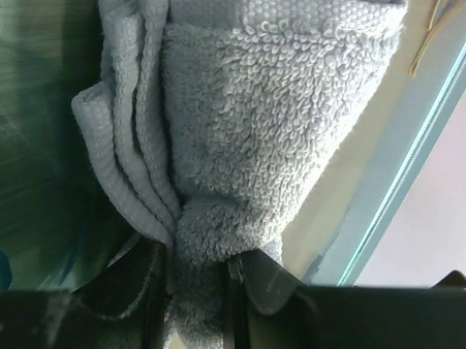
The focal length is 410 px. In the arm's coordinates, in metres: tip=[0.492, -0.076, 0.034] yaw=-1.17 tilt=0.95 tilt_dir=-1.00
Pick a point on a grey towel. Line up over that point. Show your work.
Grey towel: at (275, 36)
Going straight down, the gripper lands at: (151, 190)
Error right in the picture ≈ -0.005 m, ignoring height (the point only appears right of the landing spot because of the viewpoint)
Error up in the picture ≈ 0.077 m
Picture right, in the arm's axes = (cos(yaw), sin(yaw)) = (cos(-1.17), sin(-1.17)) = (0.390, -0.921)
Picture up, in the arm's axes = (-sin(yaw), cos(yaw)) = (0.921, 0.390)
Move = error right * picture right + error up * picture up = -0.005 * (0.390, -0.921) + 0.077 * (0.921, 0.390) = (0.069, 0.035) m
New position = tip + move = (0.492, -0.076) + (0.069, 0.035) = (0.561, -0.041) m
Distance to move = sqrt(0.069^2 + 0.035^2) = 0.077 m
Lined up before moving (within 0.02 m)? 0.077 >= 0.02, so no
